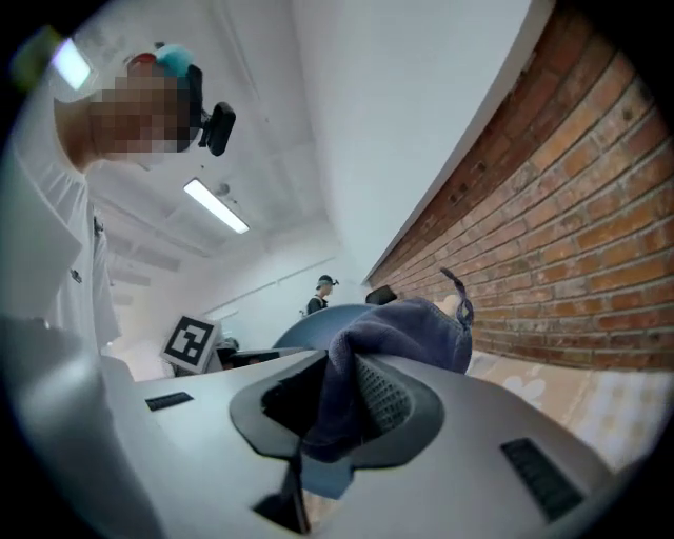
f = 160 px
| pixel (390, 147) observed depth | 24.4in |
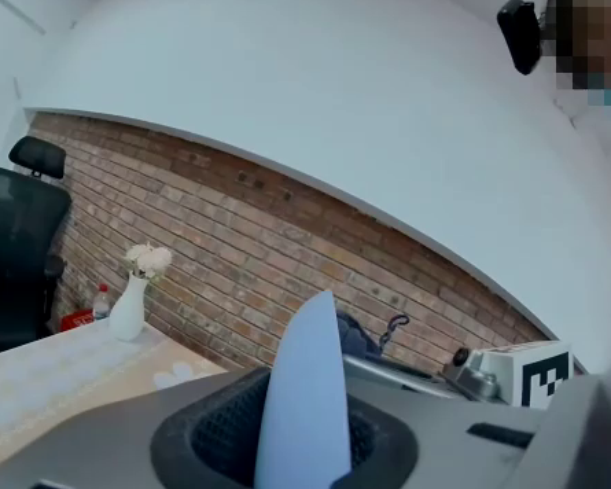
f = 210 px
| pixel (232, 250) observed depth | 30.3in |
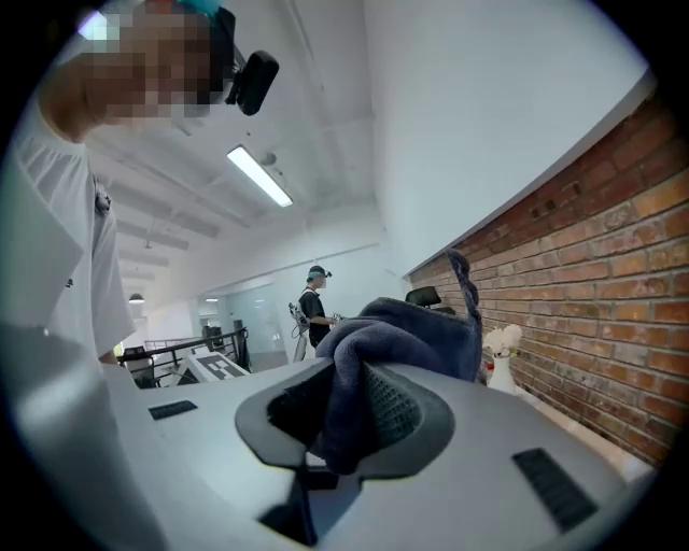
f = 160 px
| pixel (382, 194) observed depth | 95.5in |
